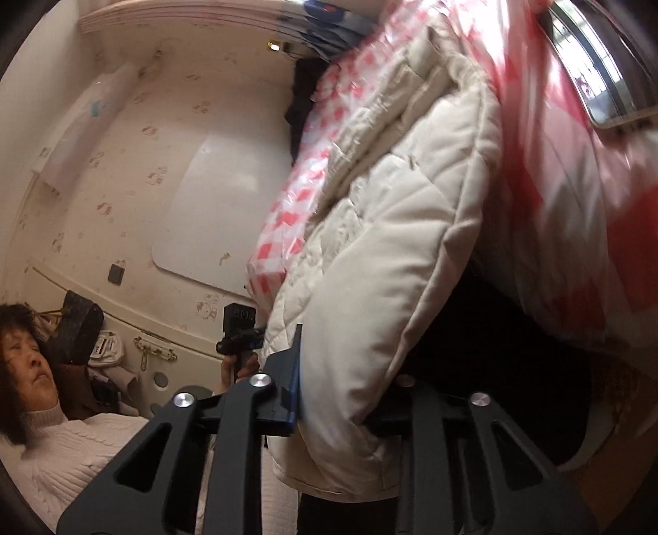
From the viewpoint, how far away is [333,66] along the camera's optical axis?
0.953 m

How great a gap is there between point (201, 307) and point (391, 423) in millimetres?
1218

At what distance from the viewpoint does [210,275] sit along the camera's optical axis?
112.8cm

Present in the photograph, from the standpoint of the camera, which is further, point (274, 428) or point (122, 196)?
point (122, 196)

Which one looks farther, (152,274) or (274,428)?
(152,274)

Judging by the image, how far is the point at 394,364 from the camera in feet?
0.244

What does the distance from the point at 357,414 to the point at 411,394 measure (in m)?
0.019

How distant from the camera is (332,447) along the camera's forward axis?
77 mm

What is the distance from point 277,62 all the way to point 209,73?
1.745 ft

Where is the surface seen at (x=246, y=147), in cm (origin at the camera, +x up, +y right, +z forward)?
(66.7, -44.2, 124.7)

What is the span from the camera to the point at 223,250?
3.801ft

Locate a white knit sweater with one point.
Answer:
(61, 444)

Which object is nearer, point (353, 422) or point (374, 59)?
point (353, 422)

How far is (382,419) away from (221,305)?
119.4cm

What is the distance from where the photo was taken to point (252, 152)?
1.251 meters

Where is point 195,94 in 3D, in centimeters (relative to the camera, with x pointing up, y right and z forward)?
(114.2, -85.9, 120.9)

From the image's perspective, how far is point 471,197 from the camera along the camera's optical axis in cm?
7.7

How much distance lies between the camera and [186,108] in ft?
3.891
